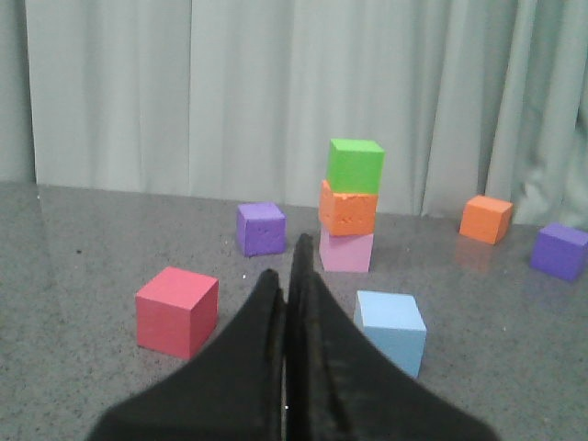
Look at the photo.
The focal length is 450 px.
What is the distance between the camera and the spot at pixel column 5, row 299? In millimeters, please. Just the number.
517
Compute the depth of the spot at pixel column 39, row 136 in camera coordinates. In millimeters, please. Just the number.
840
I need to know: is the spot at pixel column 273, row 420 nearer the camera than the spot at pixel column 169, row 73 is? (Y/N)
Y.
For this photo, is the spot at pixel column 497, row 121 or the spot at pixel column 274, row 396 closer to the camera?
spot at pixel column 274, row 396
